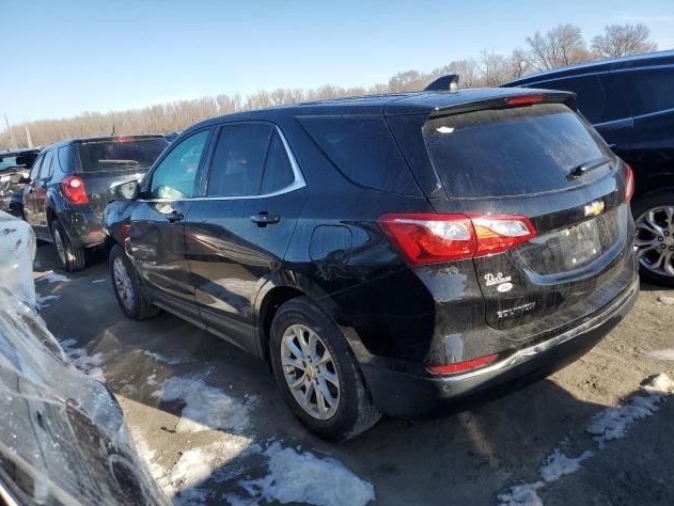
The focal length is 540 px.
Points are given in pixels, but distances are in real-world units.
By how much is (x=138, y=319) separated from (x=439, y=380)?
372 centimetres

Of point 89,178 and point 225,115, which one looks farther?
point 89,178

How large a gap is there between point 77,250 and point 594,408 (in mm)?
6670

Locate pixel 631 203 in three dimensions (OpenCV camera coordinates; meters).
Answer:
(2.41, -0.41, 4.41)

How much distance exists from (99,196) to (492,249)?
20.3ft

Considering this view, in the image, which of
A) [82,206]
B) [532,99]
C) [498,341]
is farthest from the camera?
[82,206]

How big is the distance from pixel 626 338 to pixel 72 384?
135 inches

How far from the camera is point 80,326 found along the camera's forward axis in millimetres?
5330

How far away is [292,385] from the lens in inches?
119

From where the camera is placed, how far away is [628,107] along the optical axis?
4.72m

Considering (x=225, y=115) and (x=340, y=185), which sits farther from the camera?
(x=225, y=115)

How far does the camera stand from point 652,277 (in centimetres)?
441

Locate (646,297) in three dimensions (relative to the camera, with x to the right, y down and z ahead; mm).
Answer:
(2464, 353, 4284)

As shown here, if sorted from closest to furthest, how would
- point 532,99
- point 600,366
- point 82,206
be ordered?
point 532,99 → point 600,366 → point 82,206

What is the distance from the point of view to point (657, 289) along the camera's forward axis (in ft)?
14.4

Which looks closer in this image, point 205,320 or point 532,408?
point 532,408

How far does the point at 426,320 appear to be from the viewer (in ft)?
7.33

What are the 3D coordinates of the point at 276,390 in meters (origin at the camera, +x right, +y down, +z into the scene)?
(-0.40, 0.91, 3.57)

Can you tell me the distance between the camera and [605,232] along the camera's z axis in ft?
8.88

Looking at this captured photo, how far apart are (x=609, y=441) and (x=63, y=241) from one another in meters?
7.23

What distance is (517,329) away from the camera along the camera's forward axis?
7.67ft

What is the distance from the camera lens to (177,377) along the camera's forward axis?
392 cm

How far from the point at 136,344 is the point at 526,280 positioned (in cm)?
354
